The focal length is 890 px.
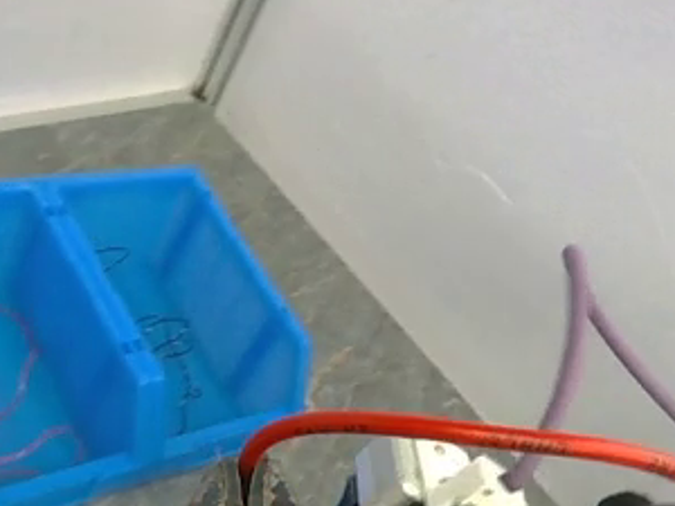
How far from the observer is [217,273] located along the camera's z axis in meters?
0.765

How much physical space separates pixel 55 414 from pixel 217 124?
48.5 cm

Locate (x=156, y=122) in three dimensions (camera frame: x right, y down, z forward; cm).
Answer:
(-20.5, -14.6, 100.8)

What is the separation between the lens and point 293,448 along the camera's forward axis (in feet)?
2.506

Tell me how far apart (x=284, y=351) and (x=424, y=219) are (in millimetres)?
302

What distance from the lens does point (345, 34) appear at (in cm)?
97.4

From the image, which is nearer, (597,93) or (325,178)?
(597,93)

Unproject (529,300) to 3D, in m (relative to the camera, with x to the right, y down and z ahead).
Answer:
(0.190, 0.049, 0.899)

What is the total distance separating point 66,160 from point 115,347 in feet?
1.128

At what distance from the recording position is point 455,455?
0.333 m

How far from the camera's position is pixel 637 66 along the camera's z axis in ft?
2.598

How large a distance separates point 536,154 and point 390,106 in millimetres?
172

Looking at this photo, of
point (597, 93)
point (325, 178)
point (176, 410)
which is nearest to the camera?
point (176, 410)

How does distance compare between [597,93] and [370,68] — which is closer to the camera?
[597,93]

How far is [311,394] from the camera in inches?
32.40

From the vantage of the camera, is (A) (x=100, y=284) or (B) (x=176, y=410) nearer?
(A) (x=100, y=284)

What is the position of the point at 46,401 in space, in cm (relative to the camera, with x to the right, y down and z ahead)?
(-23.1, 11.6, 67.4)

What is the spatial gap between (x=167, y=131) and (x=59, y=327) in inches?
15.13

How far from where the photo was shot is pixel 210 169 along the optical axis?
0.992 m

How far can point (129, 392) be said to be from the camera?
600 mm

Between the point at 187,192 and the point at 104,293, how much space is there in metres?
0.174

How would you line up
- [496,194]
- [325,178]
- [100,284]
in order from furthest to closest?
[325,178]
[496,194]
[100,284]

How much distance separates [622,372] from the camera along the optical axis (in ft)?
2.801
